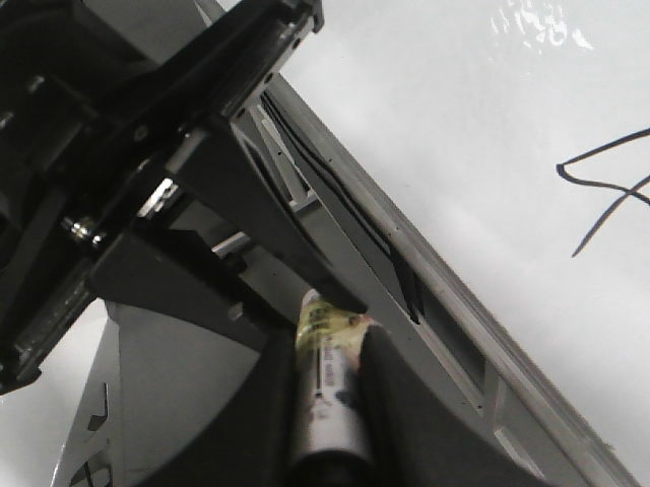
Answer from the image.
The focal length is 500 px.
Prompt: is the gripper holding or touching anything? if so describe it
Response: a small, partly yellow object

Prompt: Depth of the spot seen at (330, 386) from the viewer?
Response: 9.3 cm

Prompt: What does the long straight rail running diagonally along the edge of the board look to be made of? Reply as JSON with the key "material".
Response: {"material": "metal"}

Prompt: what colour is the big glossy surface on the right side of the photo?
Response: white

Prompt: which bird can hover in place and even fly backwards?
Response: hummingbird

